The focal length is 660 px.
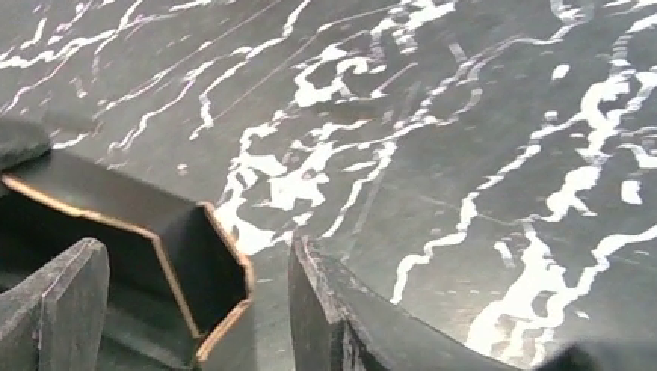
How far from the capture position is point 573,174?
29.9 cm

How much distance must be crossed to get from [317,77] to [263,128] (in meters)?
0.041

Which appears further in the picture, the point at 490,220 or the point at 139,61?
the point at 139,61

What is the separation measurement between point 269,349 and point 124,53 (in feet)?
0.577

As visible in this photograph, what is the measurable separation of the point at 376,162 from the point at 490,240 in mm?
58

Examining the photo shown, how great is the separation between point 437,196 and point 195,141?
11.1cm

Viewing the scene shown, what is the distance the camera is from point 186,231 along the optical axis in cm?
18.7

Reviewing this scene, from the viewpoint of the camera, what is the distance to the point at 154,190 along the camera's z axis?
19.7 centimetres

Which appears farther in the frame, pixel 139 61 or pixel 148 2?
pixel 148 2

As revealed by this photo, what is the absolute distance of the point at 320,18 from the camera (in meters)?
0.348

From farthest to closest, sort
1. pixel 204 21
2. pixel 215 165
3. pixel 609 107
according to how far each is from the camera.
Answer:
pixel 204 21
pixel 609 107
pixel 215 165

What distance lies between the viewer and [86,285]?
123mm

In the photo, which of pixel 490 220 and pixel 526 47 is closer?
pixel 490 220

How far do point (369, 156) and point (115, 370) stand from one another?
5.60 inches

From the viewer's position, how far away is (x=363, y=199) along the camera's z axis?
288 millimetres

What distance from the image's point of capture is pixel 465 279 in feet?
0.885

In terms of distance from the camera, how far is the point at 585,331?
261 millimetres

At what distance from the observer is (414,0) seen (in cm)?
35.6

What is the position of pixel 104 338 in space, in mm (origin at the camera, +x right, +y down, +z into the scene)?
(-88, 61, 249)

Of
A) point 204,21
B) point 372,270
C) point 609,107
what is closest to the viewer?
point 372,270

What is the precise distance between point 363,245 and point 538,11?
0.166 metres

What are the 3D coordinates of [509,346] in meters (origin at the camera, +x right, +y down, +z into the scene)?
(0.066, 0.060, 0.256)

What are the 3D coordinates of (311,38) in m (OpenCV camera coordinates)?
(-0.010, -0.076, 0.340)
